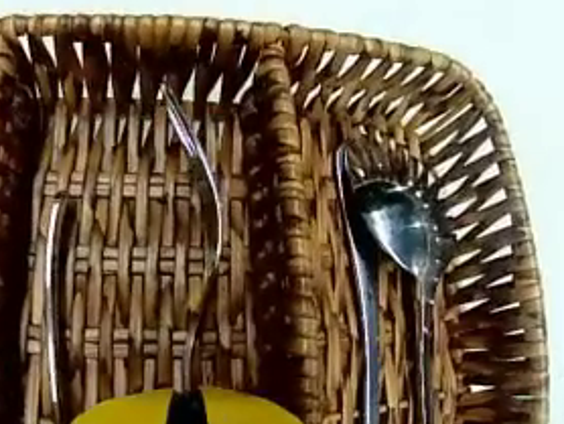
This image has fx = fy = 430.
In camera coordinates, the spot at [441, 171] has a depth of 16.7 centimetres.
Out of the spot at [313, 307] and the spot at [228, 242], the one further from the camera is the spot at [228, 242].
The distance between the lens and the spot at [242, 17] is 18.9 centimetres.
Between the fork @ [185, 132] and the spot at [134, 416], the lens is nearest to the spot at [134, 416].
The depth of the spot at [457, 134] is 15.7 centimetres.
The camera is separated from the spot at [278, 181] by 11.2 centimetres.
